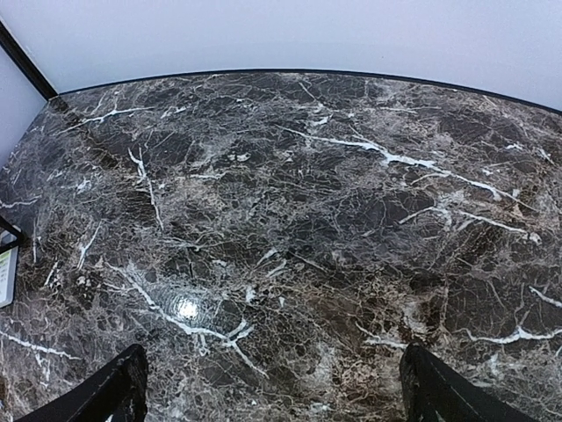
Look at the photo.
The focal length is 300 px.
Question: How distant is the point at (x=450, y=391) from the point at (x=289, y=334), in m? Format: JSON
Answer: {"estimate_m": 0.201}

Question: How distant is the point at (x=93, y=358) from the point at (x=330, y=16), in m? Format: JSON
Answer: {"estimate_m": 0.522}

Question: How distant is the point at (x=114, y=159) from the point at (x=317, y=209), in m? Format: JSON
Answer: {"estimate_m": 0.316}

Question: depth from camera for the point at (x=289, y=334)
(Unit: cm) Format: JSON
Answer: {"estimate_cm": 24.9}

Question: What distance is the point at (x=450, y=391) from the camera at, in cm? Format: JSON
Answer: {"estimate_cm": 6.0}

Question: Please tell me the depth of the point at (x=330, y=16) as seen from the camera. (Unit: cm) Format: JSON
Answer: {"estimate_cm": 35.1}

